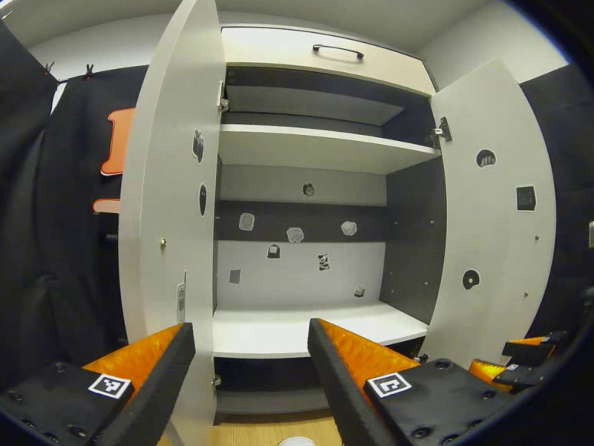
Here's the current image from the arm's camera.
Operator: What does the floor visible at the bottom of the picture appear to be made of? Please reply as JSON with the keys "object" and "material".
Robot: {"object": "floor", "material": "wood or wood-effect laminate"}
Operator: So how far away from us is the surface at (184, 92) in this picture, in m?
Robot: 0.152 metres
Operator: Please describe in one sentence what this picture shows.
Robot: A wide-angle view shows an open, mostly empty cabinet with pale doors, small stickers on its surfaces and a drawer at the top, seen past a gripper with black and orange fingers.
Operator: how far is it the surface at (268, 267) to the point seen at (337, 50)
Use m.
Robot: 0.598 metres
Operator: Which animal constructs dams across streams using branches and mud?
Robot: The beaver.
Operator: What's the z-distance of the point seen at (337, 50) from the camera, in m?
Robot: 0.407 metres
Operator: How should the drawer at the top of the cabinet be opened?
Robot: Grip its handle and pull outwards.
